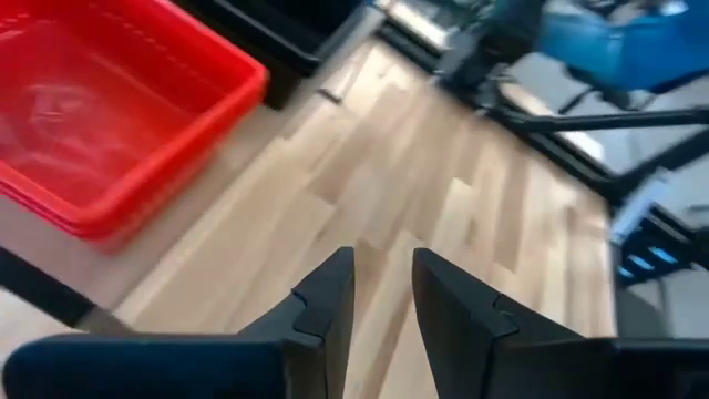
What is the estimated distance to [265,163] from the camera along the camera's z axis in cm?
42.9

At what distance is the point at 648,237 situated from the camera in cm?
75.6

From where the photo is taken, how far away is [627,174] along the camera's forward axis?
69.0 cm

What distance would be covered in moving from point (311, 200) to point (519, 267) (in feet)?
1.038

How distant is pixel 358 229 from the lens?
0.436 metres

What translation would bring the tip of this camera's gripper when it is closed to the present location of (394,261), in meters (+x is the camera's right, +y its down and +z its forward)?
(0.036, 0.051, 0.325)

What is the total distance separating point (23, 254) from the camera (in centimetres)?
16.7

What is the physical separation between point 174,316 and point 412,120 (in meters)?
0.443

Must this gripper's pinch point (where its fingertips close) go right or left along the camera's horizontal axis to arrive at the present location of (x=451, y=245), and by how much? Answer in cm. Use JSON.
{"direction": "right", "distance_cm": 11.7}

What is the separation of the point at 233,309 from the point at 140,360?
0.325m

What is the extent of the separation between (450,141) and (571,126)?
0.837ft

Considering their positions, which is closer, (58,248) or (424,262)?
(424,262)

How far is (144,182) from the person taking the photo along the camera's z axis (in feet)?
0.460

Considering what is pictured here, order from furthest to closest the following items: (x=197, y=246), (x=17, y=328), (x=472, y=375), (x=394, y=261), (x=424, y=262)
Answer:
1. (x=394, y=261)
2. (x=197, y=246)
3. (x=17, y=328)
4. (x=424, y=262)
5. (x=472, y=375)

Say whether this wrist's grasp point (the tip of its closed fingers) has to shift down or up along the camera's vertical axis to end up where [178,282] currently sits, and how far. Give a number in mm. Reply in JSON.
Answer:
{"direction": "down", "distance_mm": 53}

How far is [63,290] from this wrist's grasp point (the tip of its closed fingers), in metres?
0.156

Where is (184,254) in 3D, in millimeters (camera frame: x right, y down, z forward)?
(-164, 49, 340)

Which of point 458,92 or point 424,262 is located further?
point 458,92

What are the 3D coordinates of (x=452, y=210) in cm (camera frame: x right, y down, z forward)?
(13.9, 1.0, 52.1)

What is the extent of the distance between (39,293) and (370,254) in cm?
31.0

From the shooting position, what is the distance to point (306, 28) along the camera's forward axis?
0.358m

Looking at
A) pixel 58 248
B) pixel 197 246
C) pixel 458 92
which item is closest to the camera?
pixel 58 248

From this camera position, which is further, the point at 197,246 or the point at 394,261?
the point at 394,261

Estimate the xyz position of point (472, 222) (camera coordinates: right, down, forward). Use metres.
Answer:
(0.169, 0.028, 0.524)

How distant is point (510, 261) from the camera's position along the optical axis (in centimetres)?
51.6

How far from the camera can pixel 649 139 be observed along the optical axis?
64.9 cm

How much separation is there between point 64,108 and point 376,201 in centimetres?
33.2
